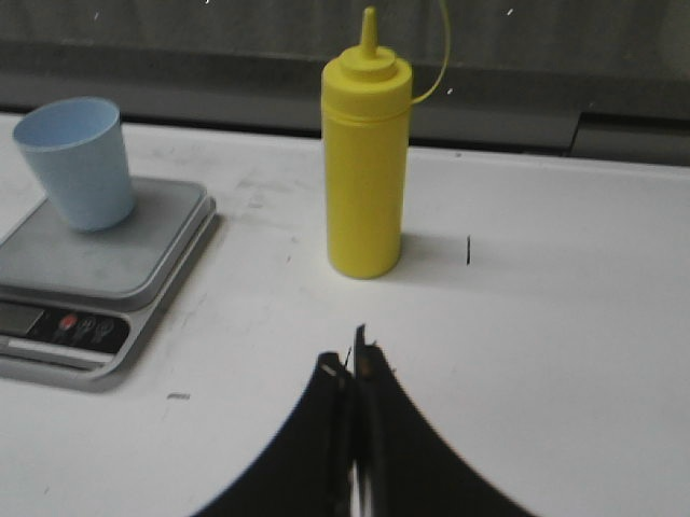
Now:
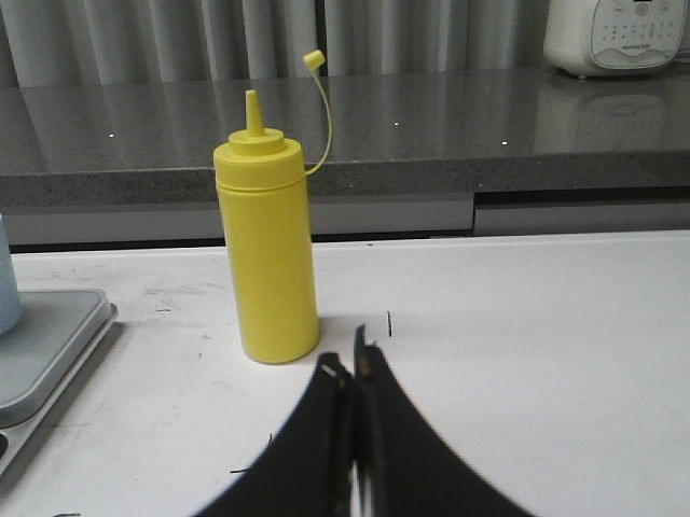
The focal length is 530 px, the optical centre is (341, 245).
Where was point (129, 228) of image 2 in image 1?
[223, 111]
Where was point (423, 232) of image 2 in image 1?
[518, 145]
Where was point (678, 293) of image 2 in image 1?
out of view
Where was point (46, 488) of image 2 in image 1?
[162, 367]
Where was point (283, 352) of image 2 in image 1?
[364, 270]
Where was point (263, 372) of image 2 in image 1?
[345, 284]
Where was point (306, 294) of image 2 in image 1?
[394, 220]
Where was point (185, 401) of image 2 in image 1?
[276, 303]
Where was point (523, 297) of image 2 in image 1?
[613, 238]
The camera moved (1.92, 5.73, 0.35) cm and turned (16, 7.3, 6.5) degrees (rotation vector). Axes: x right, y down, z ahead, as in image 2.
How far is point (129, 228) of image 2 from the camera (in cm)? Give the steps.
Match in image 1: (223, 111)
Lens distortion: small
With the camera's turn undone = (223, 111) rotated by (-16, -7.3, -6.5) degrees = (147, 278)
Parallax in y = 278 - 228 = 50 px
Pixels from centre = 278 - 245 = 33 px
Depth = (focal length * move down - pixels from centre * move ahead) / parallax = (530 * 5.73 - 33 * 0.35) / 50 = (3036.9 - 11.55) / 50 = 3025.35 / 50 = 60.5 cm
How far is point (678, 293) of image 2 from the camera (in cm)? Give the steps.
Match in image 1: out of view, so can't triangulate
Depth by eye ~ 47.6 cm
